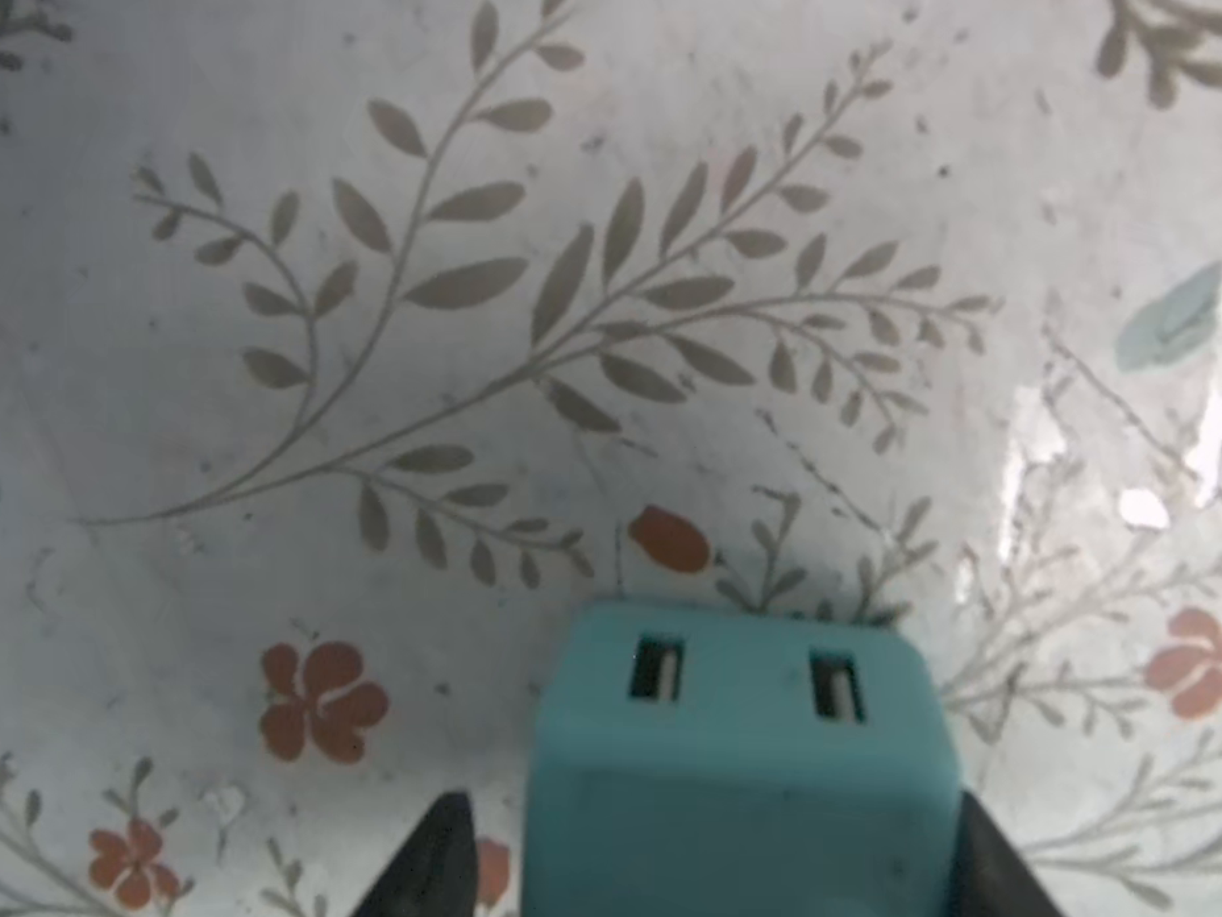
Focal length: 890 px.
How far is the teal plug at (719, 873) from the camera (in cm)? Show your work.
True size ≈ 3.7 cm
Endpoints: (525, 861), (950, 888)
Apparent size = √((950 − 525)² + (888 − 861)²) = 426 px
Distance = focal length × true size ÷ apparent size = 890 × 3.7 ÷ 426 = 7.7 cm
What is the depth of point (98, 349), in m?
0.10
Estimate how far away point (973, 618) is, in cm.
10.1
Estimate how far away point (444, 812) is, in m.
0.09
